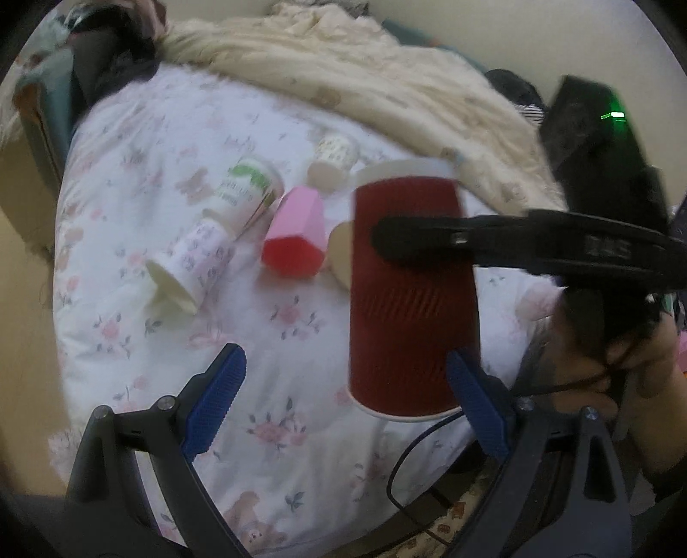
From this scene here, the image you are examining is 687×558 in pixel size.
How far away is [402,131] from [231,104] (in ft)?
1.161

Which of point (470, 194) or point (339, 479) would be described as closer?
point (339, 479)

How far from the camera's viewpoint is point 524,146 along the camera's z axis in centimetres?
56.5

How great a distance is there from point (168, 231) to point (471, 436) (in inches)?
16.79

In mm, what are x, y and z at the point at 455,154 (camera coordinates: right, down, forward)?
(215, -236, 447)

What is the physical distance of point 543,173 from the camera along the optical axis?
0.571 meters

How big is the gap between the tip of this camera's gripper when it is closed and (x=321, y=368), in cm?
12.6

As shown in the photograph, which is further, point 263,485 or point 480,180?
point 480,180

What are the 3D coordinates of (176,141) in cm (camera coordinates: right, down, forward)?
(-27.6, -21.9, 32.6)

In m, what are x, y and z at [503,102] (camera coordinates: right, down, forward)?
(0.504, -0.550, 0.594)

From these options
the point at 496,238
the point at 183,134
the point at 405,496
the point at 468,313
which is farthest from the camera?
the point at 183,134

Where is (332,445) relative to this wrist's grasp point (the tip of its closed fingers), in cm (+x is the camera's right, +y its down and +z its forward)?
(-1.1, 11.5, 6.8)

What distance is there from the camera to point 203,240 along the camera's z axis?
20.9 cm

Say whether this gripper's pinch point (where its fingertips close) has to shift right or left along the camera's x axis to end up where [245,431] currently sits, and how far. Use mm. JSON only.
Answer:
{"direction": "left", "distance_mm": 85}

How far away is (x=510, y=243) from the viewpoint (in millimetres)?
74

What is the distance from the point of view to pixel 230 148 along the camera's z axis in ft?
1.169

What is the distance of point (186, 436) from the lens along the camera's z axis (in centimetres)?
5.7

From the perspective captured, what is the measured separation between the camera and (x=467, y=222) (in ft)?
0.301

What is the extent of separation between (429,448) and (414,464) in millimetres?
23

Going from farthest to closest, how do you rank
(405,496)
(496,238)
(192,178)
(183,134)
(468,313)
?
1. (183,134)
2. (192,178)
3. (405,496)
4. (468,313)
5. (496,238)

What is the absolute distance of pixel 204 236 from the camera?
21.1 cm

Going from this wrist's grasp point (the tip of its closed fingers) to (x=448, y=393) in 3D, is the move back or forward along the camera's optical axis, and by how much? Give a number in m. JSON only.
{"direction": "back", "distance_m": 0.021}

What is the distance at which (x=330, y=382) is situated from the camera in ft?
0.777

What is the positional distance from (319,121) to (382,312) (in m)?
0.471

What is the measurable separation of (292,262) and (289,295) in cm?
3.6

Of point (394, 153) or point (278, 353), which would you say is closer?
point (278, 353)

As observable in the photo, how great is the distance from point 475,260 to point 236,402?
21.3cm
